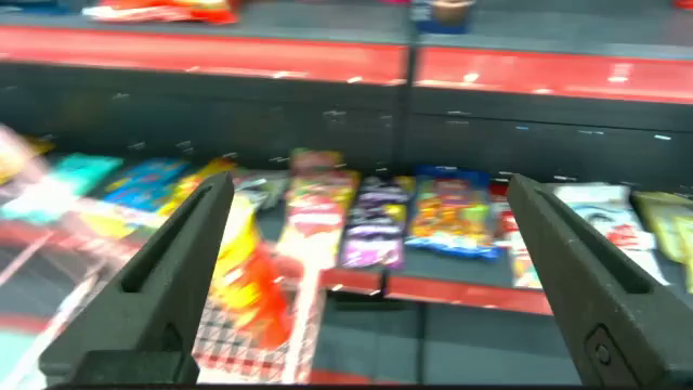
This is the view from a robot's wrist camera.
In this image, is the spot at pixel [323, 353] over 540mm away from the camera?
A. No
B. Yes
B
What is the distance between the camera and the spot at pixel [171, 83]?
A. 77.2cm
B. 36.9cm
A
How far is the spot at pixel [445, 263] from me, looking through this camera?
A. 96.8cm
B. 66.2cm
B
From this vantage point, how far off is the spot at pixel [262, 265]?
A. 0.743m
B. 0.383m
B
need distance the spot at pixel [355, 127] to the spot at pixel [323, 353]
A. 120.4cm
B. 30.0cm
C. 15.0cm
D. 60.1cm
D
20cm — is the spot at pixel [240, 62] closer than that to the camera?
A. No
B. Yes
A
